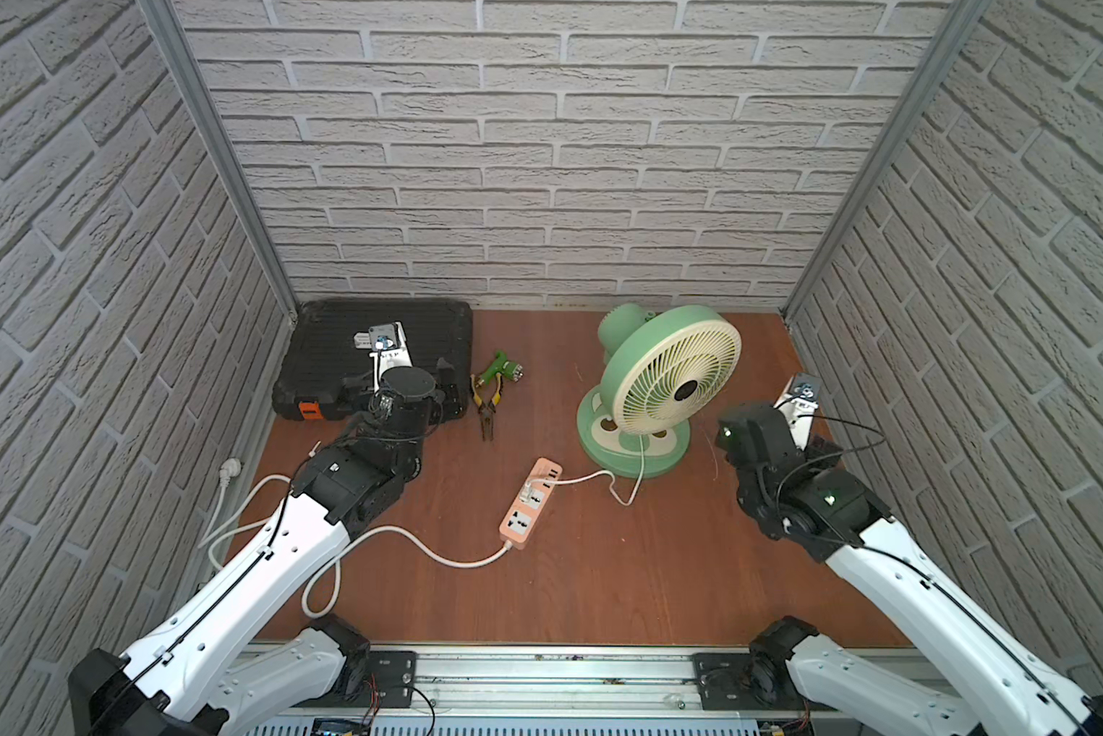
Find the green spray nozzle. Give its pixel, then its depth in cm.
(500, 363), 109.2 cm
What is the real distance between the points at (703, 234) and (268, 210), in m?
0.901
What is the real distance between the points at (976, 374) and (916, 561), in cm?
46.0
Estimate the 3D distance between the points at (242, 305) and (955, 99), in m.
1.288
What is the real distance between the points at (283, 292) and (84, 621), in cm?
71.5
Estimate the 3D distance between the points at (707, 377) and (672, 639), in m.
0.403
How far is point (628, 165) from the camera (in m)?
0.990
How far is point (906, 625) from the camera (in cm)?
46.0
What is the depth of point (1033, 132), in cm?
67.8
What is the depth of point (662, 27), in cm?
80.6
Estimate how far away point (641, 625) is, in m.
0.807
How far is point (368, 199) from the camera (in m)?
1.044
